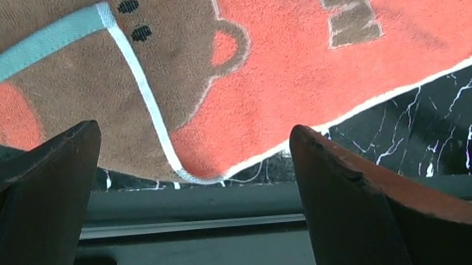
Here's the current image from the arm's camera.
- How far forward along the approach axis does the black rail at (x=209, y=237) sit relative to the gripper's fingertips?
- 19 mm
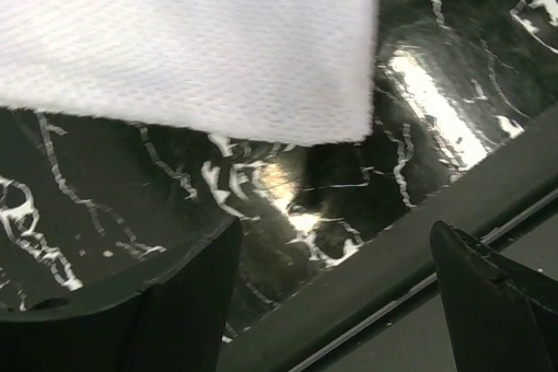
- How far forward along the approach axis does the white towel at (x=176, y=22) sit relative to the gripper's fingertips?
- 96 mm
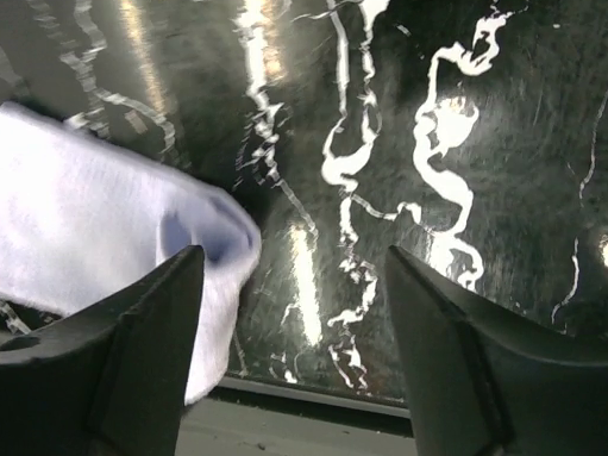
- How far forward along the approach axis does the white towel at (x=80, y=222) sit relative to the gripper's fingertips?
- 71 mm
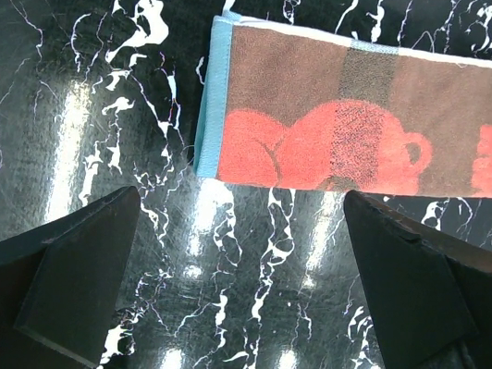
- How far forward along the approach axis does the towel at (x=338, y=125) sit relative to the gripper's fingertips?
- 130 mm
